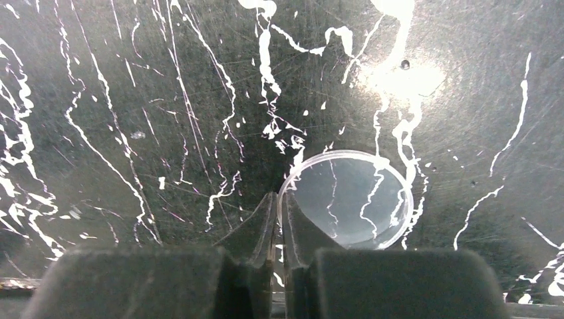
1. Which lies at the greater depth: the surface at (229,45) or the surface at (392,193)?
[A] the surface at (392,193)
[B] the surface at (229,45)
A
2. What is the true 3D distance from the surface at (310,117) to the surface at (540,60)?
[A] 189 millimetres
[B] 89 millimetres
B
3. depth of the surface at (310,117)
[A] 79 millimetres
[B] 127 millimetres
B
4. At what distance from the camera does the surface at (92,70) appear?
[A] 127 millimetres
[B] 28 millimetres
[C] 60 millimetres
A
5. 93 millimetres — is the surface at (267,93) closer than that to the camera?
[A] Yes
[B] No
B
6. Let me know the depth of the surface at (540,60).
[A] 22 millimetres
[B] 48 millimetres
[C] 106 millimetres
C
